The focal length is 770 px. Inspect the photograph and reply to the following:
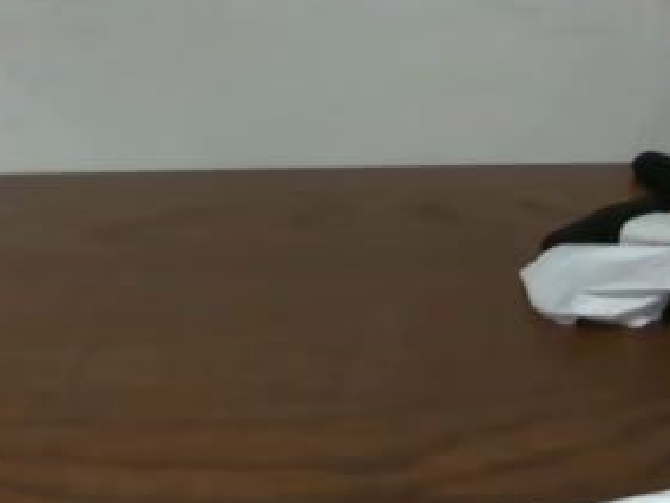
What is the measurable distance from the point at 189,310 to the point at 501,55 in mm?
299

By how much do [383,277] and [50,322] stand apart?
0.633 feet

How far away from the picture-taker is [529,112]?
58.6 centimetres

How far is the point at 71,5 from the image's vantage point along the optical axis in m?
0.550

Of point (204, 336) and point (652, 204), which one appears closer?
point (204, 336)

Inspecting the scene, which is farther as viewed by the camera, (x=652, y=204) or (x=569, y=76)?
(x=569, y=76)

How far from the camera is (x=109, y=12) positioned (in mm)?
551

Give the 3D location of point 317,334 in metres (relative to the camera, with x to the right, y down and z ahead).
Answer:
(-0.009, 0.045, 0.417)

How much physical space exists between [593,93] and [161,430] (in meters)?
0.410

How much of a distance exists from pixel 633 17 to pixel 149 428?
438 millimetres

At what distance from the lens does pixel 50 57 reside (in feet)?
1.862

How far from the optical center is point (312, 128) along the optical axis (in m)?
0.593

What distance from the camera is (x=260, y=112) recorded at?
1.925 ft

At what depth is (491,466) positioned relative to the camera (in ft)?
1.085

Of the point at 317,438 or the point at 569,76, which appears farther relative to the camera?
the point at 569,76

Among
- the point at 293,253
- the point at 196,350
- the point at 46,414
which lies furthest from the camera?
the point at 293,253

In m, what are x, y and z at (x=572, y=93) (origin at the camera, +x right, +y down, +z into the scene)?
(0.180, -0.120, 0.579)

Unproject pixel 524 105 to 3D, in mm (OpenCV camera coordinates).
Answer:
(145, -111, 583)

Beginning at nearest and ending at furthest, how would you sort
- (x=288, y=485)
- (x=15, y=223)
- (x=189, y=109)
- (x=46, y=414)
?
(x=288, y=485) → (x=46, y=414) → (x=15, y=223) → (x=189, y=109)

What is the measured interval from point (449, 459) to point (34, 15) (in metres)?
0.429

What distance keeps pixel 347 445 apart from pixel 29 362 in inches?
6.93

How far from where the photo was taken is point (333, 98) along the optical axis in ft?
1.908

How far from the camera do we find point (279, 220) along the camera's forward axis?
53.2 centimetres
